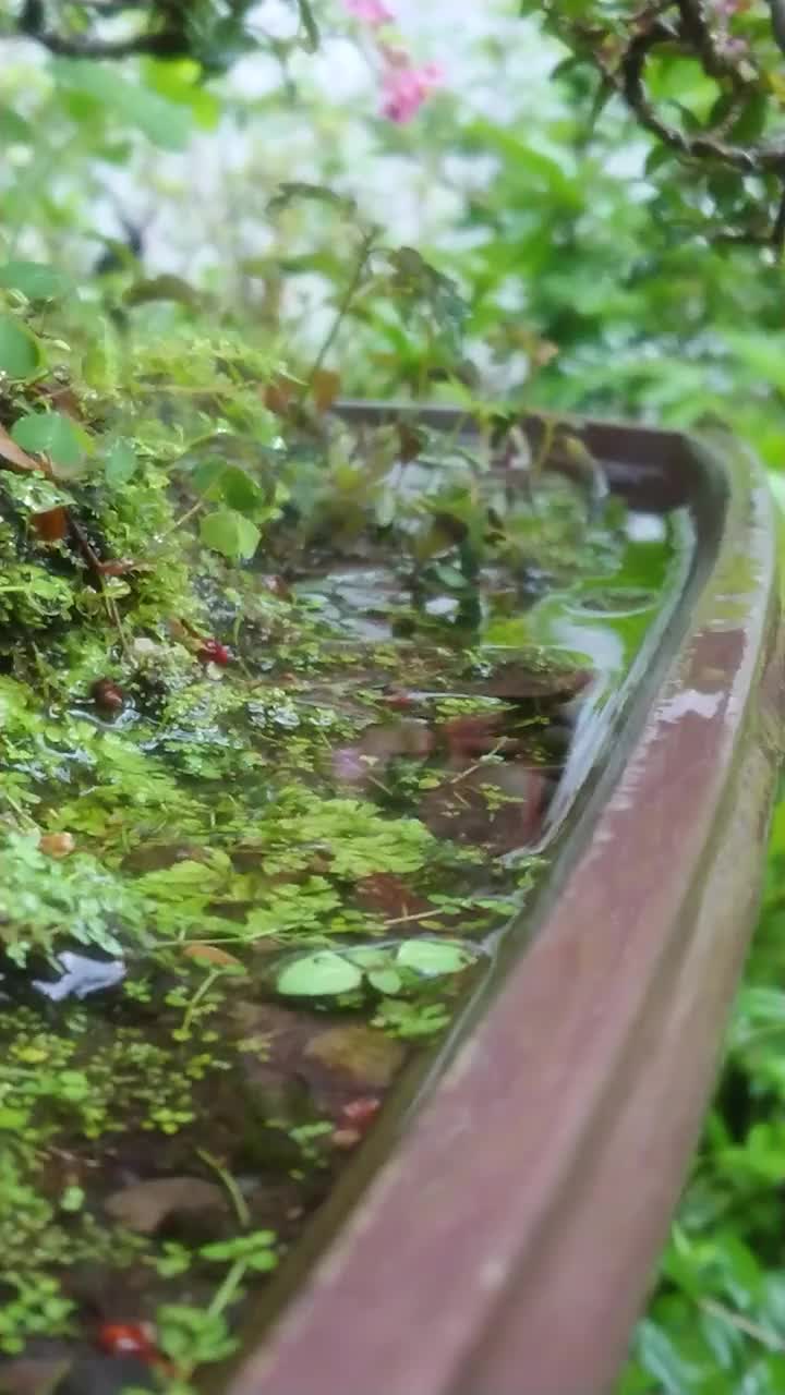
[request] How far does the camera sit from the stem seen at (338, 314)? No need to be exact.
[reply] roughly 26 in
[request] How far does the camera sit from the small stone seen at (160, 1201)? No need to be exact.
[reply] roughly 13 in
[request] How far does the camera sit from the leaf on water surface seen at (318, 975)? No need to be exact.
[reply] roughly 15 in
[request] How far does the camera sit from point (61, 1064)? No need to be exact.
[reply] roughly 14 in
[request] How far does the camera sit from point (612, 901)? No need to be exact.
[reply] roughly 13 in
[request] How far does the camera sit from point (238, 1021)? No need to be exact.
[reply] roughly 15 in
